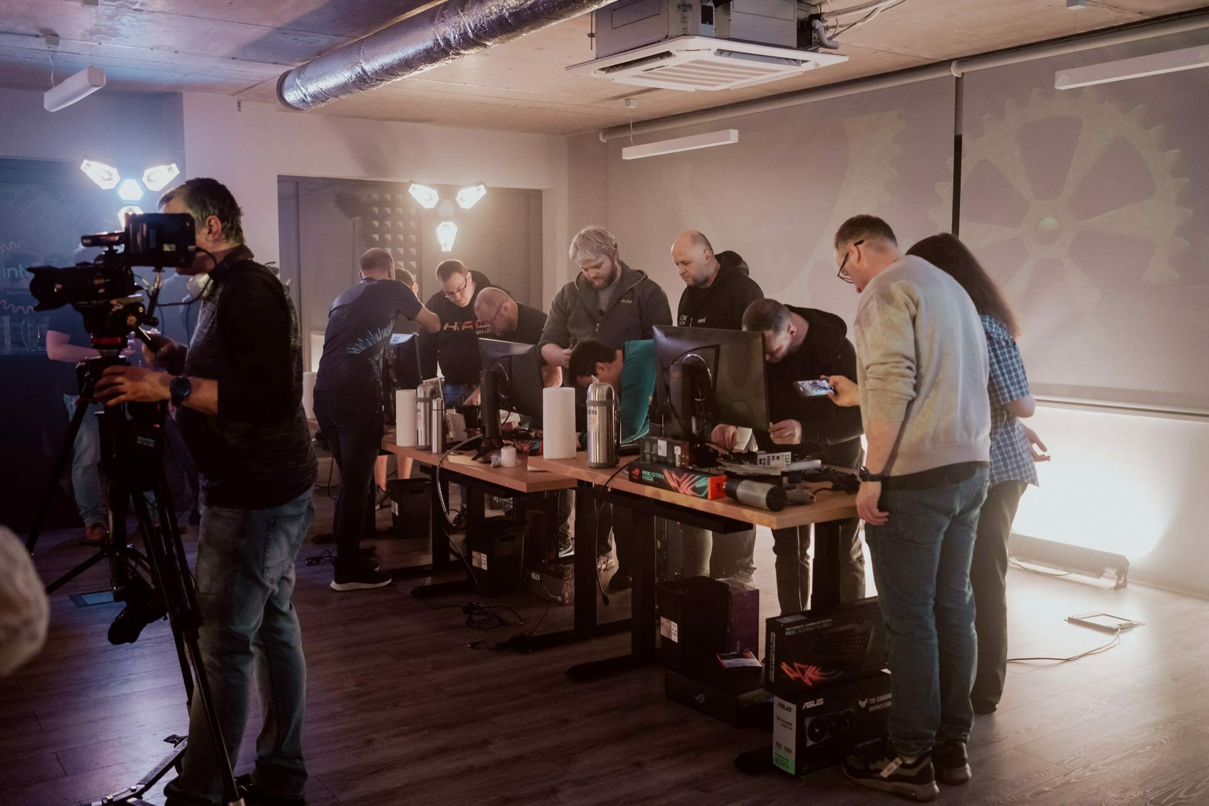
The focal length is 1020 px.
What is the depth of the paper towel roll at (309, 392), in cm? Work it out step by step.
Edge pixels: (309, 371), (307, 418)
True size across the view ≈ 31.4 cm
Size in pixels = √((309 - 307)² + (418 - 371)²) = 47 px
Distance from the camera = focal length · true size / size in pixels = 1020 · 31.4 / 47 = 681.4 cm
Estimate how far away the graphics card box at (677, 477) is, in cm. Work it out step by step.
Edge pixels: (627, 471), (725, 489)
True size across the view ≈ 31.7 cm
Size in pixels = √((725 - 627)² + (489 - 471)²) = 100 px
Distance from the camera = focal length · true size / size in pixels = 1020 · 31.7 / 100 = 323.3 cm
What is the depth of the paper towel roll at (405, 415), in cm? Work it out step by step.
Edge pixels: (405, 389), (405, 447)
True size across the view ≈ 26.2 cm
Size in pixels = 447 - 389 = 58 px
Distance from the camera = focal length · true size / size in pixels = 1020 · 26.2 / 58 = 460.8 cm
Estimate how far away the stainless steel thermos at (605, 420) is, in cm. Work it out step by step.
Edge pixels: (602, 382), (602, 468)
True size across the view ≈ 31.0 cm
Size in pixels = 468 - 382 = 86 px
Distance from the camera = focal length · true size / size in pixels = 1020 · 31.0 / 86 = 367.7 cm
